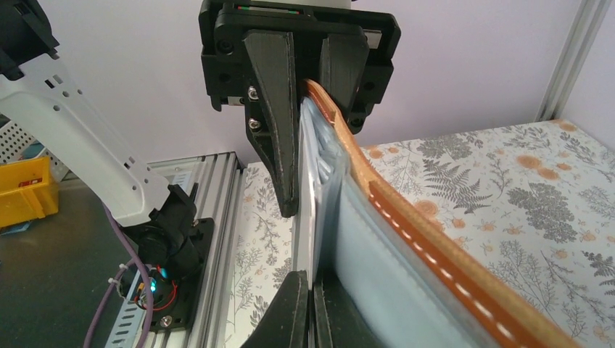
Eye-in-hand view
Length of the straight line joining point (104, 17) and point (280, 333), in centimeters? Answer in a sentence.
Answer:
Going straight from point (104, 17) to point (280, 333) covers 66.8 cm.
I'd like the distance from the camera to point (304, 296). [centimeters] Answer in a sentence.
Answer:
Measured from the camera, point (304, 296) is 7.6 cm away.
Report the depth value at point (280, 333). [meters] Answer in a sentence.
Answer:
Seen from the camera, point (280, 333) lies at a depth of 0.058 m.
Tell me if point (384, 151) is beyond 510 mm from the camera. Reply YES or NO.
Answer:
YES.
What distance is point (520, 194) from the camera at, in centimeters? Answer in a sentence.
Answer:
Point (520, 194) sits 52.7 cm from the camera.
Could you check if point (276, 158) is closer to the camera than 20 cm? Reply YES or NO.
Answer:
YES.
